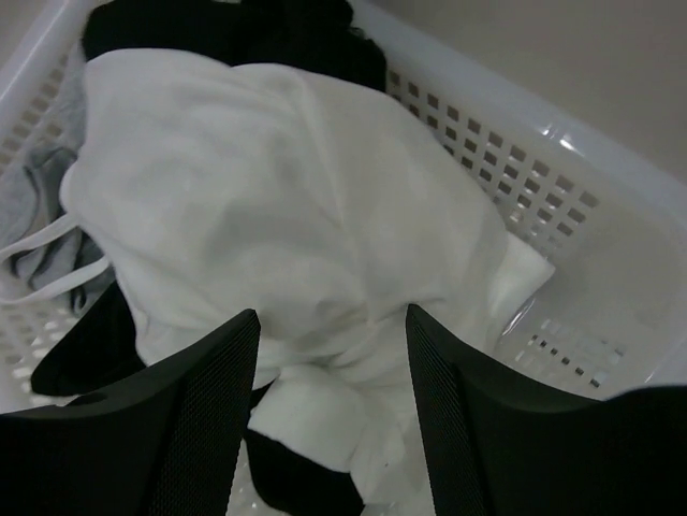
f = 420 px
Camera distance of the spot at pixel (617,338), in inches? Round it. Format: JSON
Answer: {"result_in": 9}
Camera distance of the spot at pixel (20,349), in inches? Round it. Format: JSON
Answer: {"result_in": 9}
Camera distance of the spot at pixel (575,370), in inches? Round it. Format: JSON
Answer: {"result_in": 9}
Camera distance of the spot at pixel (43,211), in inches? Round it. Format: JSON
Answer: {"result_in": 9}
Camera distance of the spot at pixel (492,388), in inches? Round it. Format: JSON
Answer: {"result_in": 3}
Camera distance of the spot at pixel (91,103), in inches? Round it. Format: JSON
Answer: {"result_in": 6}
